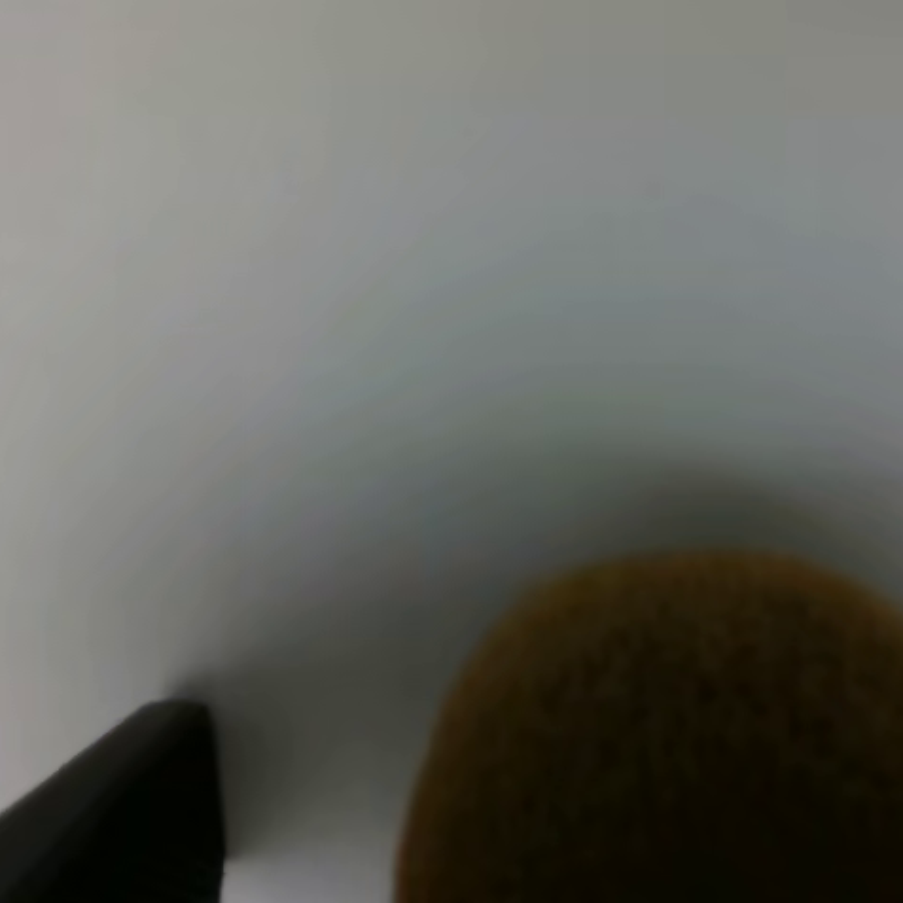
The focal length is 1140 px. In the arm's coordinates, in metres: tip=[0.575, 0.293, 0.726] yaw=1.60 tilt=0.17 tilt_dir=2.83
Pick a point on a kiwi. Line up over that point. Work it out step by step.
Kiwi: pixel (695, 752)
Spot straight below the gripper: (584, 735)
Gap right in the picture ~ 0.007 m
Gap up in the picture ~ 0.011 m
Picture right, in the arm's axes = (cos(yaw), sin(yaw)) = (cos(1.60), sin(1.60)) = (-0.029, 1.000)
Picture up, in the arm's axes = (-sin(yaw), cos(yaw)) = (-1.000, -0.029)
Move = gap right * picture right + gap up * picture up = 0.007 * (-0.029, 1.000) + 0.011 * (-1.000, -0.029) = (-0.011, 0.007) m
New position = tip + move = (0.575, 0.293) + (-0.011, 0.007) = (0.564, 0.300) m
Distance to move = sqrt((-0.011)**2 + 0.007**2) = 0.013 m
Lined up to begin with (within 0.02 m)? 0.013 < 0.02, so yes
